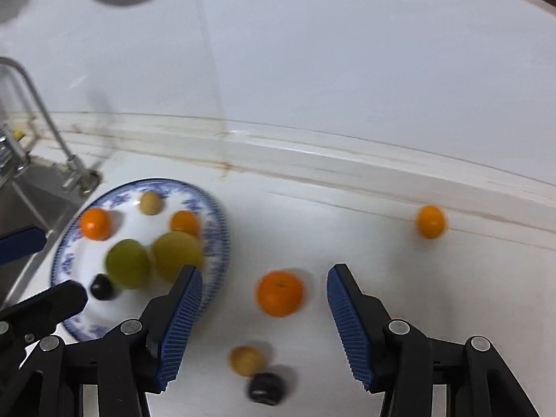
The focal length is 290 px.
Q: If the wrist rolled 180 degrees so the camera is upside down, would the small orange fruit located at (x=279, y=292) show up to the right or left of the smaller orange fruit located at (x=94, y=221)?
A: left
Q: In a Ken Burns effect going from the smaller orange fruit located at (x=94, y=221) to the small orange fruit located at (x=279, y=292), does the view drift left or right?
A: right
